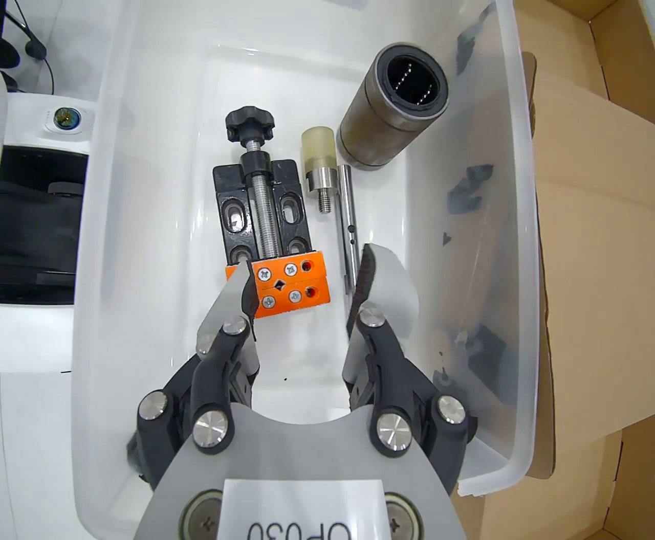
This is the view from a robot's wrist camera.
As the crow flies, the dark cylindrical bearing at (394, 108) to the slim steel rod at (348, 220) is 8.1 cm.
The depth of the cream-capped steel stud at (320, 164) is 17.9 cm.
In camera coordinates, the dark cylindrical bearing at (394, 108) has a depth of 13.3 cm.
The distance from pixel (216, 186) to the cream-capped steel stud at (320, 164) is 7.3 cm.
